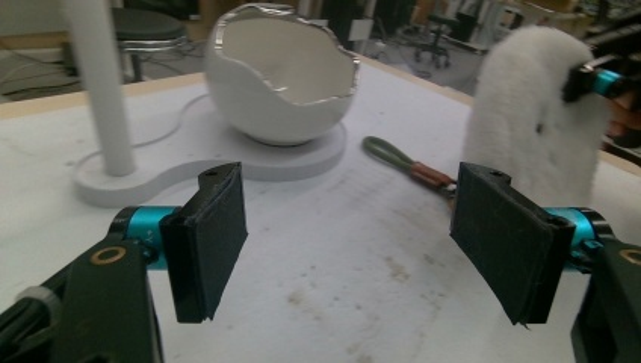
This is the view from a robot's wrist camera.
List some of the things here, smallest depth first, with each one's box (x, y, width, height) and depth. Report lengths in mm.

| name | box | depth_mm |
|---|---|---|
| white ceramic bowl | [204, 3, 156, 142] | 342 |
| office chair | [112, 8, 75, 74] | 904 |
| office chair | [414, 12, 46, 56] | 3956 |

